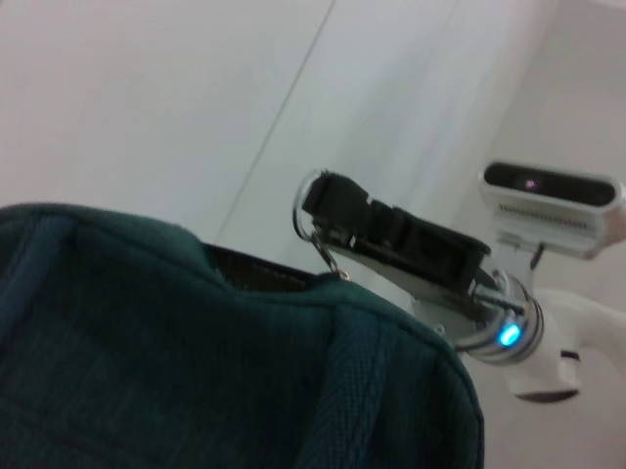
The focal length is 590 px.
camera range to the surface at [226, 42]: 0.61 meters.
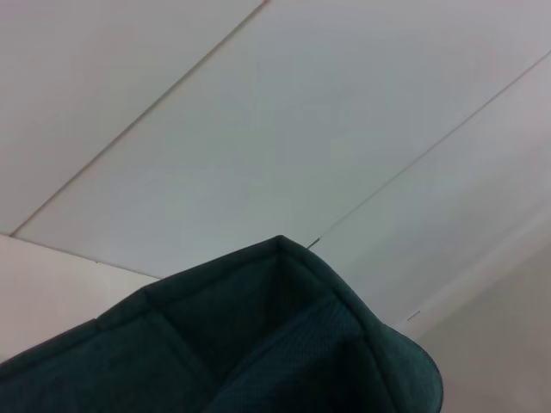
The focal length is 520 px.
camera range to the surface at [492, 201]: 0.97 meters.
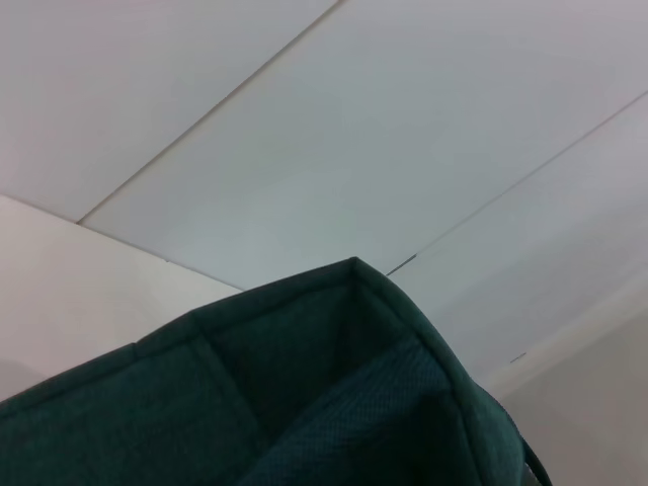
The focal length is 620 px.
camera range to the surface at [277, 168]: 0.49 meters.
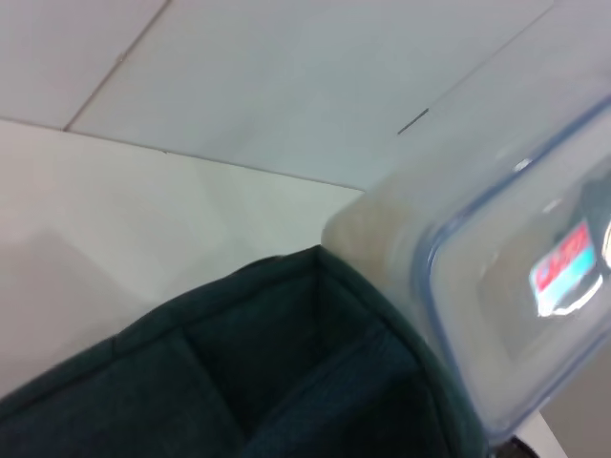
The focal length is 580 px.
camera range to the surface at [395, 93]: 0.60 meters.
